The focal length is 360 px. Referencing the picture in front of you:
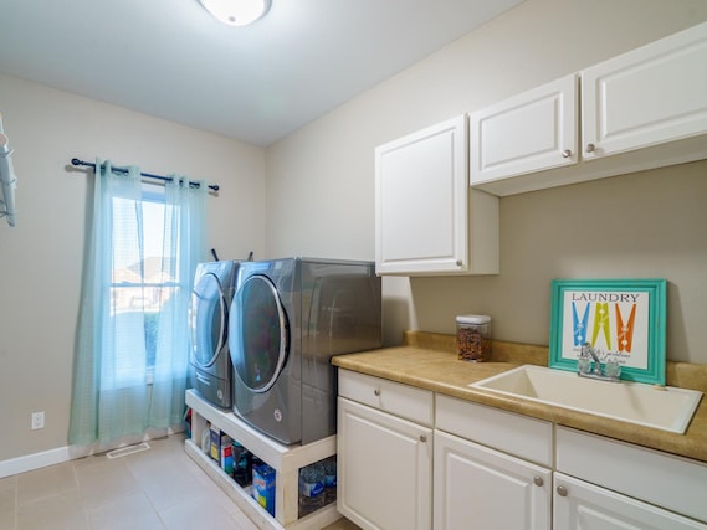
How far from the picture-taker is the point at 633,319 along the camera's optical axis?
1.44 metres

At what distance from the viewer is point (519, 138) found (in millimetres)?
1504

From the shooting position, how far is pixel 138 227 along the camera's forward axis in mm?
2692

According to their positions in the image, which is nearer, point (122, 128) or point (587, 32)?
point (587, 32)

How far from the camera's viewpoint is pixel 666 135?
116cm

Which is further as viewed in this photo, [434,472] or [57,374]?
[57,374]

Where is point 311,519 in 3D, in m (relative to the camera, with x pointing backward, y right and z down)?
(-1.77, -0.21, 1.26)

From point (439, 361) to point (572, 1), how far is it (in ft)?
5.64

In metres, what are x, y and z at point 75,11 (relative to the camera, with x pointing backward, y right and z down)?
(-1.77, -1.40, -1.27)

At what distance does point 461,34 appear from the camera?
2.00 meters

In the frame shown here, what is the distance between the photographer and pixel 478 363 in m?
1.74

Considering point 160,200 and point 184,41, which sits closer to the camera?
point 184,41

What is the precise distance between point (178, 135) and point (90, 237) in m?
1.11

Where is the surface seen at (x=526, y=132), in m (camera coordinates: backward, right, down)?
(-1.49, 0.70, -0.54)

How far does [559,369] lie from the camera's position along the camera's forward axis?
1.58 meters

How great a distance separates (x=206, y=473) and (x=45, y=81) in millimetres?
2837

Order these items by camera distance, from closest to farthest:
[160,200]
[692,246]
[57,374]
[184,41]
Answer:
[692,246] → [184,41] → [57,374] → [160,200]

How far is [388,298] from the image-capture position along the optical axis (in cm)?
238

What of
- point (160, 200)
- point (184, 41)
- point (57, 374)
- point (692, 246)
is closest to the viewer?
point (692, 246)

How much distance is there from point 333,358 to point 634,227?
4.65 feet

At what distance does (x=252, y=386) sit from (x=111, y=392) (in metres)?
1.35

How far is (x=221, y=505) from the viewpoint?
1998 mm

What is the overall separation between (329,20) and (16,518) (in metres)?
3.08
